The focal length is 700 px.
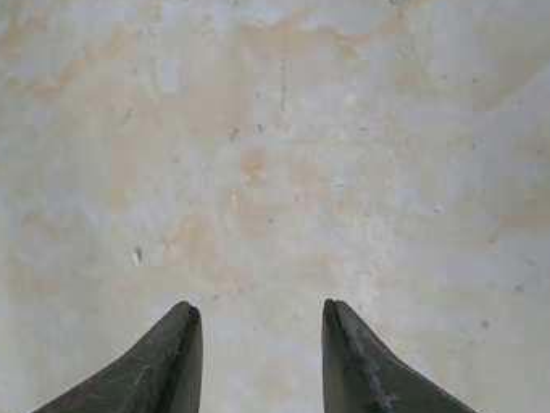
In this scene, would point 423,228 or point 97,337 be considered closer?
point 423,228

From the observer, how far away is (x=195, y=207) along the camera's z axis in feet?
0.98

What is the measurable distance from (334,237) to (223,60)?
82mm

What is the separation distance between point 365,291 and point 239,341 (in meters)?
0.07

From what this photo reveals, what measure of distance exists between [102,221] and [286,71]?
0.13 m

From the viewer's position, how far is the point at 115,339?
34.9 centimetres

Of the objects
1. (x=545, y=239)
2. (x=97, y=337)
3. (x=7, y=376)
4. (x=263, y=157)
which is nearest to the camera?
(x=545, y=239)

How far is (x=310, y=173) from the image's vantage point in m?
0.26

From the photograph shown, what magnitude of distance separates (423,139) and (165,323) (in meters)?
0.13

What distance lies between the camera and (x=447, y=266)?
0.766 feet

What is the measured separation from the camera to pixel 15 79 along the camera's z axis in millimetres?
357

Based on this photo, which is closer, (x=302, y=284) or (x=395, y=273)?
(x=395, y=273)

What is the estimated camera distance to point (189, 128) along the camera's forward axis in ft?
0.96

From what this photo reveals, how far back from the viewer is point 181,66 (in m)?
0.29

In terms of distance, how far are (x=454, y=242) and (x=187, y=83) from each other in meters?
0.13

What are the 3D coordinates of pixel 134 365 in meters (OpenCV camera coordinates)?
(-0.021, 0.024, 0.104)

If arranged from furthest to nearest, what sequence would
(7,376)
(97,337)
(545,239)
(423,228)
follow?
(7,376) → (97,337) → (423,228) → (545,239)

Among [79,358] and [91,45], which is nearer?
[91,45]

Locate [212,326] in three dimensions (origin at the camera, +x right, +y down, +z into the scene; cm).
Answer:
(-2.8, 5.3, 30.6)

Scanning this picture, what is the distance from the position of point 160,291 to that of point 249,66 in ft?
0.38

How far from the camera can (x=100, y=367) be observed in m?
0.36

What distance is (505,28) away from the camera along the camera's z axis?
0.21 meters

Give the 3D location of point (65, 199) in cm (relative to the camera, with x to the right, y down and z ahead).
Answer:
(-10.5, -0.3, 35.0)
